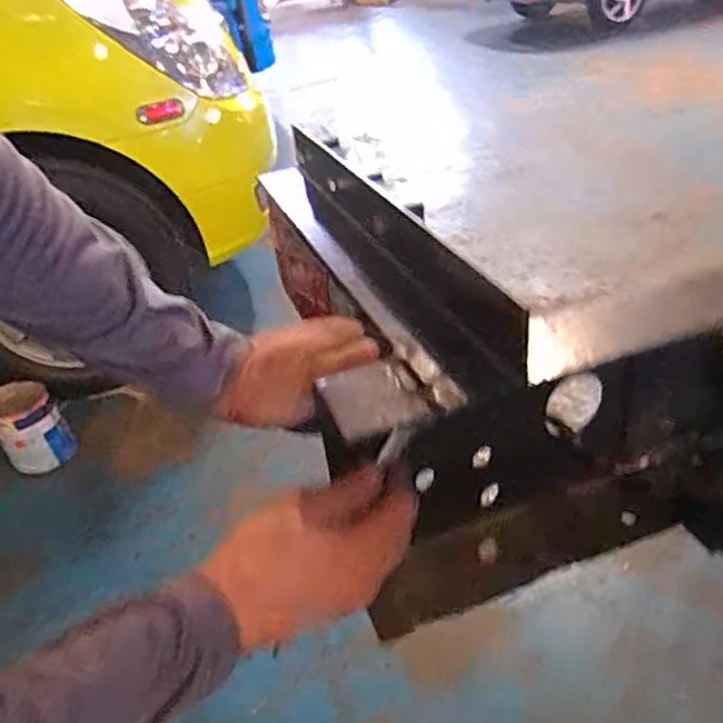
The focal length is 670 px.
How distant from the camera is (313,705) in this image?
109.6cm

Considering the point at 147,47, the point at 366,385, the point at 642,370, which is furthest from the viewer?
the point at 147,47

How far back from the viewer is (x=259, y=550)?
1.130 ft

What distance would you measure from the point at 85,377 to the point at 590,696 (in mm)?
1713

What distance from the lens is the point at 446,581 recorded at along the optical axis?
1.483ft

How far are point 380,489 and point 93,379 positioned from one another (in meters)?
1.955

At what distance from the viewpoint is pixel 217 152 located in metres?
2.225

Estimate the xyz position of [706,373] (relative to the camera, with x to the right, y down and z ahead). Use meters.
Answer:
(0.216, 0.007, 0.404)

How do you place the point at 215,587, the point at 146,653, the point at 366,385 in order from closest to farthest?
the point at 146,653 < the point at 215,587 < the point at 366,385

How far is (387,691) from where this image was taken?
1103 mm

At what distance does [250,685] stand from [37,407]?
3.541ft

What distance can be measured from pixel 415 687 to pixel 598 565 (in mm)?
453

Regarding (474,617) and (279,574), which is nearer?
(279,574)

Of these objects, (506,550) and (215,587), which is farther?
(506,550)

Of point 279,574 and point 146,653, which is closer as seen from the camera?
point 146,653

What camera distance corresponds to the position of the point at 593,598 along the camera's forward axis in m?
1.264

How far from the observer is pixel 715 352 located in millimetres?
383

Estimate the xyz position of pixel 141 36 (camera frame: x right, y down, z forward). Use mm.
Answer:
(-584, -868, 1901)

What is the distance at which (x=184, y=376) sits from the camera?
394mm

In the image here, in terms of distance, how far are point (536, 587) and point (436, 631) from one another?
0.739 ft

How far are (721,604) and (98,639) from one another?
1.208m

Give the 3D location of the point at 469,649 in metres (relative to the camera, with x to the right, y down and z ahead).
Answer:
(0.208, 0.552, 1.233)

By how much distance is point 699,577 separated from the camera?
1206 millimetres
